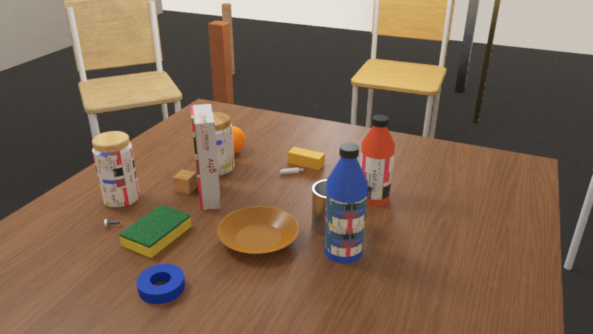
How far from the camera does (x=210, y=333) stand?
2.409 feet

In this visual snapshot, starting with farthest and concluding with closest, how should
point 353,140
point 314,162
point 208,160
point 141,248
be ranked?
point 353,140 → point 314,162 → point 208,160 → point 141,248

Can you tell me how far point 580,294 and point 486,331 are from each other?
1.463 metres

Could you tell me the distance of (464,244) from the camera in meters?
0.919

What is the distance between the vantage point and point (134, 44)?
8.716ft

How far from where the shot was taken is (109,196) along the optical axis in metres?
0.997

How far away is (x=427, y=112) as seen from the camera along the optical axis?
2594 millimetres

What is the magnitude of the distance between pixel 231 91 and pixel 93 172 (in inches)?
51.95

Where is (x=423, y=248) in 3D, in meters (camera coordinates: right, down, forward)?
(0.221, 0.141, 0.908)

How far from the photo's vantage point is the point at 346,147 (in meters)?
0.801

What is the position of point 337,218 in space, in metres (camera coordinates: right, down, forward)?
(0.065, 0.082, 0.831)

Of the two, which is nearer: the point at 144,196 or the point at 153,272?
the point at 153,272

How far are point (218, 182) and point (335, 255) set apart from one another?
27.2 cm

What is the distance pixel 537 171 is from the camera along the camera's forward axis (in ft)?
3.783

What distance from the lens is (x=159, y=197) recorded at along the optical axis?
41.39 inches

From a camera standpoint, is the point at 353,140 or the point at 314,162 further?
the point at 353,140

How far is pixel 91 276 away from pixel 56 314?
8.6 centimetres
